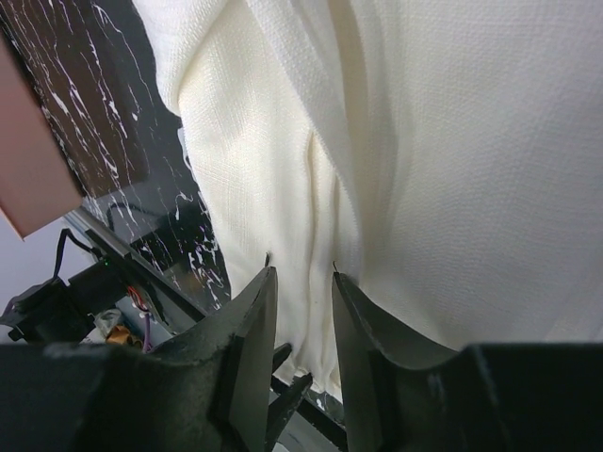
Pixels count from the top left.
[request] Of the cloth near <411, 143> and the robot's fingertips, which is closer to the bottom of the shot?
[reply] The robot's fingertips.
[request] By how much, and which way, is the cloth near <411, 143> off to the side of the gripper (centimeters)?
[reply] Right 3.1 centimeters.
